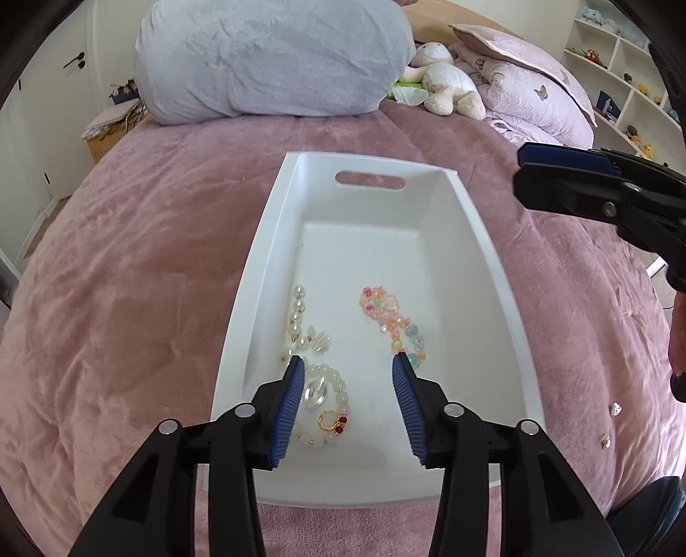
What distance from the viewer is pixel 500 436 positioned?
6.6 centimetres

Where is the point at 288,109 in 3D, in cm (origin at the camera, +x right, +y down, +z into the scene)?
(-12.5, -40.4, 45.8)

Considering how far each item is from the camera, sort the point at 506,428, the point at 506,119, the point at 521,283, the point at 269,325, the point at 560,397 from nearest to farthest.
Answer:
the point at 506,428
the point at 269,325
the point at 560,397
the point at 521,283
the point at 506,119

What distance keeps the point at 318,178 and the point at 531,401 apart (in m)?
0.28

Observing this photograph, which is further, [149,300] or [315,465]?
[149,300]

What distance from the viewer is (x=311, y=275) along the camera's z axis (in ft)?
0.90

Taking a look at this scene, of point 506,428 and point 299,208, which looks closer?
point 506,428

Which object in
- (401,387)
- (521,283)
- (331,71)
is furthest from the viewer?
(331,71)

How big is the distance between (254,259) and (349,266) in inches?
5.65

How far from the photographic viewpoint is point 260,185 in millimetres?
332

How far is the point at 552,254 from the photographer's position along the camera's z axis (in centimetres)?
32.1

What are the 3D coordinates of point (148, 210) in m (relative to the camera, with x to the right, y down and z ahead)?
(-0.268, -0.116, 0.269)

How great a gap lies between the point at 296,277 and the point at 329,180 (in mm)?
113

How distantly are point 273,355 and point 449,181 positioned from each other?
0.23 meters

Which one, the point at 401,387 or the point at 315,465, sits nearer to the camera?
the point at 401,387

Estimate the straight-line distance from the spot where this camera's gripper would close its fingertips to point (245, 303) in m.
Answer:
0.06

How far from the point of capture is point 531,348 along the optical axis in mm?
240

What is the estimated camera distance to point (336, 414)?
200mm

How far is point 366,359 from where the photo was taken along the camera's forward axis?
23.1 cm

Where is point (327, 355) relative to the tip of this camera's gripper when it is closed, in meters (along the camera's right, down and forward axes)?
(-0.016, 0.018, 0.098)

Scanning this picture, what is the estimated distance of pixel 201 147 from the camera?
0.37 meters

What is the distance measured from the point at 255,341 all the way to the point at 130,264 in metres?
0.22

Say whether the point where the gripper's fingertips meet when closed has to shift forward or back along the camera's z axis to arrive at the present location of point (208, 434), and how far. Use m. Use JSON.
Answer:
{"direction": "back", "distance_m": 0.062}

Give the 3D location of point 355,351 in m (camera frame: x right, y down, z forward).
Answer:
(0.009, 0.050, 0.233)

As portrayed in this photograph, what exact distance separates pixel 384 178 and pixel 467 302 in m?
0.16

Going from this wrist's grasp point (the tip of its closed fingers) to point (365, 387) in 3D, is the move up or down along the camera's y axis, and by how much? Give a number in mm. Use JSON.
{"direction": "down", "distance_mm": 44}

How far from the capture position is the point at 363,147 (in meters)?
0.43
